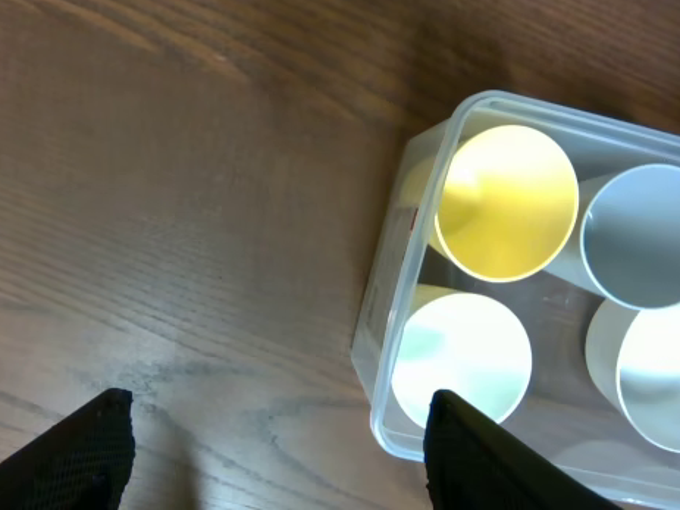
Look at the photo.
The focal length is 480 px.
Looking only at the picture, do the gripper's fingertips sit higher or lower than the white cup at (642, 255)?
The gripper's fingertips are lower in the picture.
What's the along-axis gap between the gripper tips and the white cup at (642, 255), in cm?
Approx. 17.4 centimeters.
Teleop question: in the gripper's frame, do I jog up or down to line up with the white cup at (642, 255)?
In the gripper frame, the vertical direction toward the white cup at (642, 255) is down.
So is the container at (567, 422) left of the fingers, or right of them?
Should be right.
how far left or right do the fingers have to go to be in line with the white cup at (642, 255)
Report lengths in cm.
It comes to 21.5 centimeters to the right.
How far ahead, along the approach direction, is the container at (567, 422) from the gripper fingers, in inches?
Approx. 7.4 inches.
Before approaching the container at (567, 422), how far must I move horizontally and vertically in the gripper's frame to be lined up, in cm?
Shift 22.0 centimeters to the right and 20.1 centimeters down.
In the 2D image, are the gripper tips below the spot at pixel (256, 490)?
No.
